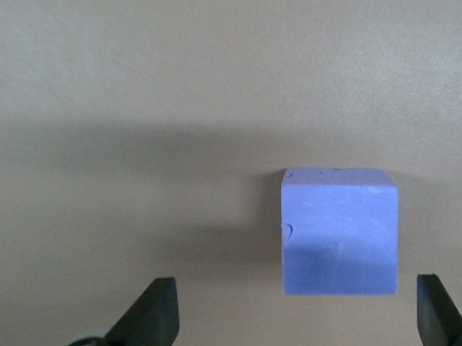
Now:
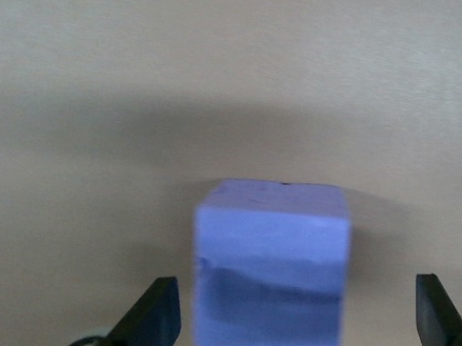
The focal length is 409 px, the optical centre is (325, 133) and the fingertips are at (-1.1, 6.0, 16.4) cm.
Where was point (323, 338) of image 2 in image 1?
[381, 281]
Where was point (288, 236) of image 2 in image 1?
[352, 202]
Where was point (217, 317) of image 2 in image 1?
[299, 269]
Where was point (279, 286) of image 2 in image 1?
[347, 242]
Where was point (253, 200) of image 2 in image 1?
[319, 179]
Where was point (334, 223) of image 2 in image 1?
[387, 190]
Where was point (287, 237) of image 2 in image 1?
[351, 203]
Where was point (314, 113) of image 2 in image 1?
[352, 110]
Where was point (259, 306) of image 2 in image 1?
[331, 259]
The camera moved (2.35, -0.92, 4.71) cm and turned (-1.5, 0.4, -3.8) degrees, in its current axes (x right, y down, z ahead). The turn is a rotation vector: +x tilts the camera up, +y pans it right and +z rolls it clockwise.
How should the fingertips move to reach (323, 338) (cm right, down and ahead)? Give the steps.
Same point in image 1: (381, 281)
Lens distortion: small
Corrected for the turn = (381, 281) rotated by (1.5, -0.4, 3.8) degrees = (368, 272)
Parallax in y = 272 - 338 = -66 px
Pixels from centre = 272 - 133 = 139 px
Depth = (focal length * move down - pixels from centre * move ahead) / parallax = (409 * (-0.92) - 139 * 4.71) / (-66) = (-376.28 - 654.69) / (-66) = -1030.97 / (-66) = 15.6 cm
Right of the camera = (x - centre x) * depth / focal length = (323 - 325) * 15.6 / 409 = -0.1 cm
Down from the camera = (y - centre y) * depth / focal length = (338 - 133) * 15.6 / 409 = 7.8 cm
Offset = (right, down, depth) - fingertips = (-0.1, 7.8, 15.6) - (-1.1, 6.0, 16.4) = (1.0, 1.8, -0.8) cm
Between the fingers? no
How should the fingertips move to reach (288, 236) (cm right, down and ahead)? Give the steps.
Same point in image 1: (352, 202)
Lens distortion: small
Corrected for the turn = (352, 202) rotated by (1.5, -0.4, 3.8) degrees = (345, 193)
Parallax in x = 345 - 288 = 57 px
Pixels from centre = 345 - 325 = 20 px
Depth = (focal length * move right - pixels from centre * move ahead) / parallax = (409 * 2.35 - 20 * 4.71) / 57 = (961.15 - 94.2) / 57 = 866.95 / 57 = 15.2 cm
Right of the camera = (x - centre x) * depth / focal length = (288 - 325) * 15.2 / 409 = -1.4 cm
Down from the camera = (y - centre y) * depth / focal length = (236 - 133) * 15.2 / 409 = 3.8 cm
Offset = (right, down, depth) - fingertips = (-1.4, 3.8, 15.2) - (-1.1, 6.0, 16.4) = (-0.3, -2.2, -1.2) cm
Between the fingers? no
